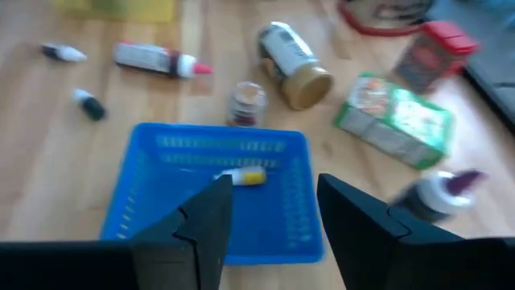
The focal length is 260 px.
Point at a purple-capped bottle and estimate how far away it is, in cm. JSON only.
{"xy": [438, 194], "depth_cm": 18.1}
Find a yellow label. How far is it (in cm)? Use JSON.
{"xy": [254, 178], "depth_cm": 25.7}
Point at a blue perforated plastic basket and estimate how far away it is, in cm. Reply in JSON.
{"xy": [178, 154], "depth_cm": 25.0}
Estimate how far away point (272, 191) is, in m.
0.267
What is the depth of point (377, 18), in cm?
46.0
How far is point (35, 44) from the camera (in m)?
0.344
